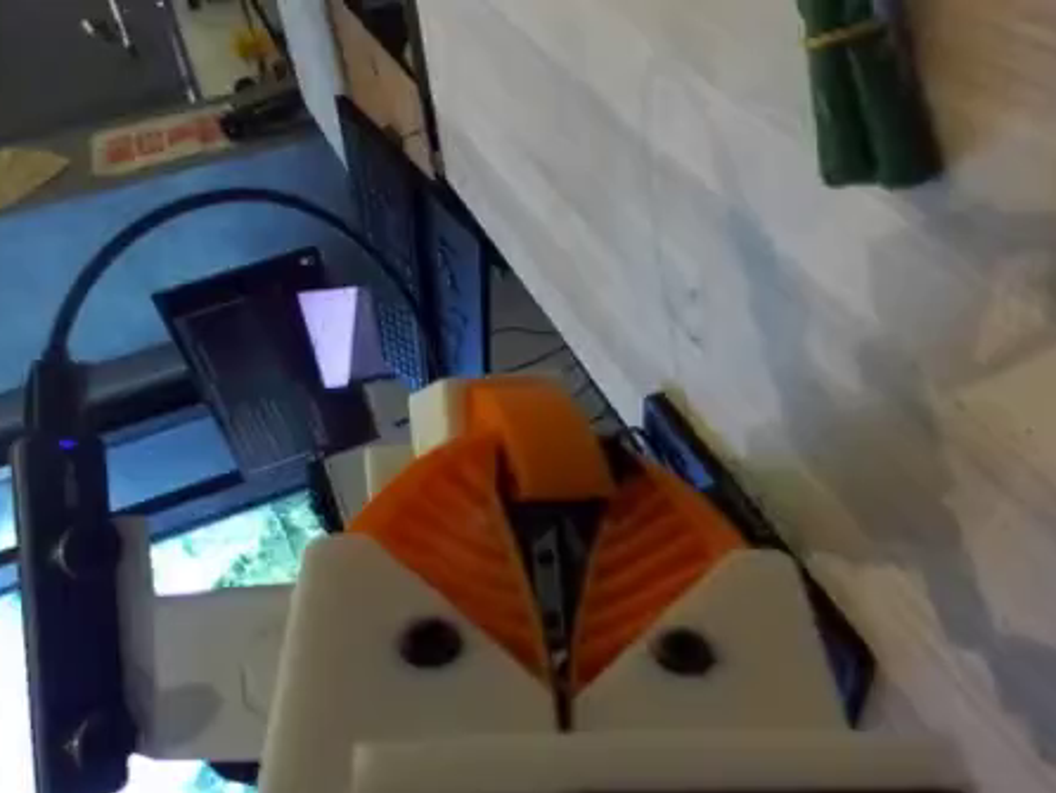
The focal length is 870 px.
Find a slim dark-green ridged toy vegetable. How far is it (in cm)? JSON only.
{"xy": [865, 95], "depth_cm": 24.9}
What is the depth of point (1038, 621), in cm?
27.7
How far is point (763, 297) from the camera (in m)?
0.370
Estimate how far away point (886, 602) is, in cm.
35.7
